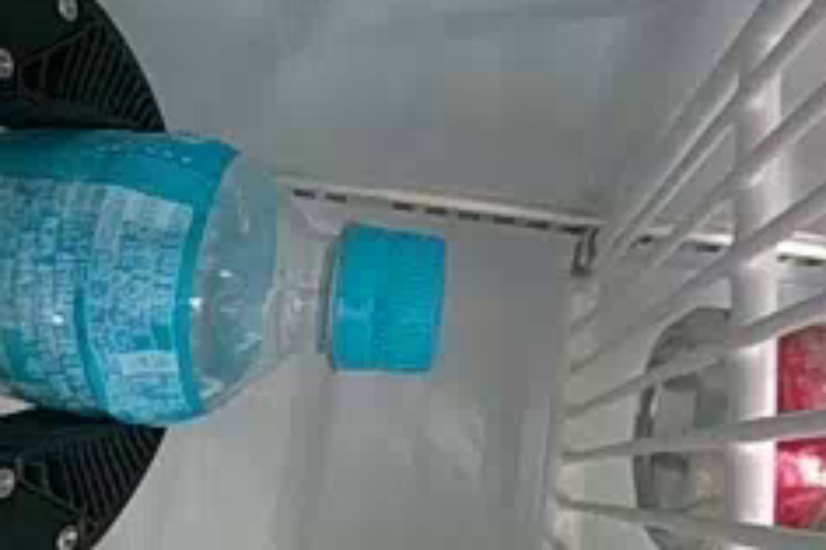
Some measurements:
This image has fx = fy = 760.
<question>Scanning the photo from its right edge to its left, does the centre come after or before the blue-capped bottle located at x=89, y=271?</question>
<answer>before</answer>
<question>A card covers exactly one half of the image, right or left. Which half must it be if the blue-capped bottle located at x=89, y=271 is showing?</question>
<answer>right</answer>
